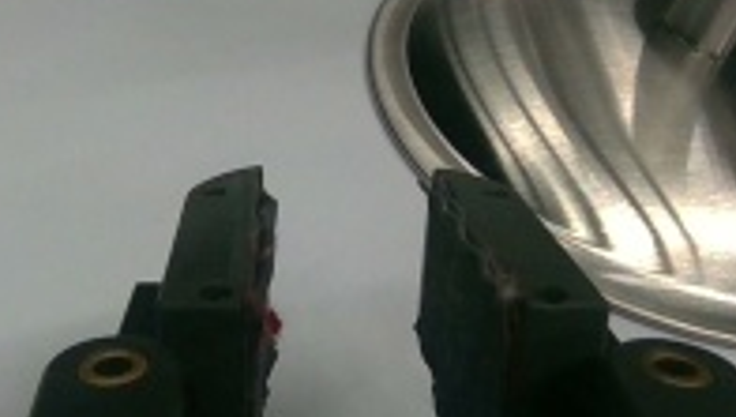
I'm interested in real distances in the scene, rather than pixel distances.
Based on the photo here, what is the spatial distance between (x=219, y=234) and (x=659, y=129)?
0.133 metres

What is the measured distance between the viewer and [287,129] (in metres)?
0.178

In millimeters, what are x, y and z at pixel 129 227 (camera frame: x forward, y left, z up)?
(152, 46, -4)

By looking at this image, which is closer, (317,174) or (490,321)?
(490,321)

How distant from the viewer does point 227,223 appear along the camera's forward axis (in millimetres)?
87

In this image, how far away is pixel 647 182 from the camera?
179 mm

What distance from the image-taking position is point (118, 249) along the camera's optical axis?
147 mm

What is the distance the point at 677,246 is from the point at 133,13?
5.30 inches

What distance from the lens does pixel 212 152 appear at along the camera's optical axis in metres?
0.169

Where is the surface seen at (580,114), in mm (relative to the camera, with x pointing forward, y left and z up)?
(191, -47, 21)

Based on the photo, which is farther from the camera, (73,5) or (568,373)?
(73,5)

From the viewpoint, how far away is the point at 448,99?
0.187m

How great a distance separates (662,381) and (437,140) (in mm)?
109

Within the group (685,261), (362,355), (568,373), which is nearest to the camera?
(568,373)

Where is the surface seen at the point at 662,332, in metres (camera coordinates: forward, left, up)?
(0.157, -0.054, -0.023)

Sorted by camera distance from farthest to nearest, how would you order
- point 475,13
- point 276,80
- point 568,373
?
point 475,13 → point 276,80 → point 568,373

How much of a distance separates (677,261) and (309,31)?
100mm

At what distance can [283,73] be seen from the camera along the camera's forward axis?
19.2 cm

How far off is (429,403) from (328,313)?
0.024m

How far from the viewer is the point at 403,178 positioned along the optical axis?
0.570 ft

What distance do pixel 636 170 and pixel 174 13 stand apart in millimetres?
114

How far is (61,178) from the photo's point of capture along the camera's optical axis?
0.514ft

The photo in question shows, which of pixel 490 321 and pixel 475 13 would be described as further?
pixel 475 13
